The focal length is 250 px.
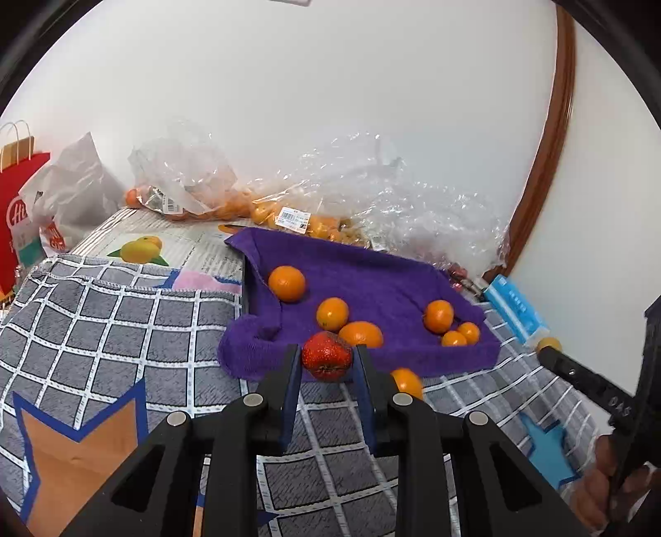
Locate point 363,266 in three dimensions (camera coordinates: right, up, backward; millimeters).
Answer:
(58, 33, -392)

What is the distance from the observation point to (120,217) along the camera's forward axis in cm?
30.0

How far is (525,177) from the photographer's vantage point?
0.538 metres

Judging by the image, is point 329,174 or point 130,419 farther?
point 329,174

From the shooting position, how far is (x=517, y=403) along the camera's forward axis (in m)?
0.236

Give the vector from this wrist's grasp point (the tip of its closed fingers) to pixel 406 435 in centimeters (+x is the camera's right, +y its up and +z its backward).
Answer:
(2.3, -0.7, 6.9)

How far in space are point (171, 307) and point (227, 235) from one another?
6.91 inches

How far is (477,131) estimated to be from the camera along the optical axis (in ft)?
1.496

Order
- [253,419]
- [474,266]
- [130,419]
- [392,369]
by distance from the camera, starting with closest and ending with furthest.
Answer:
[253,419] → [130,419] → [392,369] → [474,266]

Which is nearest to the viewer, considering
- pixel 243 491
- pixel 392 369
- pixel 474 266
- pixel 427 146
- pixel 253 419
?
pixel 243 491

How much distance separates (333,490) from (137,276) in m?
0.269

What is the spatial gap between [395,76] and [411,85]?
0.132ft

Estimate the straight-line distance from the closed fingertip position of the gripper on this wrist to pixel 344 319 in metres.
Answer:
0.118

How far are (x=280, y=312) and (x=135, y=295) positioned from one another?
0.501ft

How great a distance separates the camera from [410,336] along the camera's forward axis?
0.961 feet

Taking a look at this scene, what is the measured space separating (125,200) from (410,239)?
52.2 centimetres

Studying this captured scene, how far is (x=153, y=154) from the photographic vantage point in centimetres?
21.3

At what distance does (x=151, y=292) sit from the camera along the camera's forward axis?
21.0cm

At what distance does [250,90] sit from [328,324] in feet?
1.466

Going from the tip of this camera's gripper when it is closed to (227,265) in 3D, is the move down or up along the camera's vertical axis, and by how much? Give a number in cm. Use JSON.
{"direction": "up", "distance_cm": 6.2}

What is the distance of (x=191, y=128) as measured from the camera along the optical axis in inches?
9.70

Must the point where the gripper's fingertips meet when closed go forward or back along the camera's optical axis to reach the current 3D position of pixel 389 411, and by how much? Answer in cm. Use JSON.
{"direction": "back", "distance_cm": 5.7}

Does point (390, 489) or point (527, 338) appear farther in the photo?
point (527, 338)

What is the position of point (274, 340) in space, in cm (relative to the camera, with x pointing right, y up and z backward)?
(-4.6, -4.7, -21.9)

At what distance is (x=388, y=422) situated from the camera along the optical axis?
0.070m

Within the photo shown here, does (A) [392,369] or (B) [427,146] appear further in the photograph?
(B) [427,146]

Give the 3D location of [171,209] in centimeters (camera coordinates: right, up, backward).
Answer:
(-23.4, 11.8, -31.9)
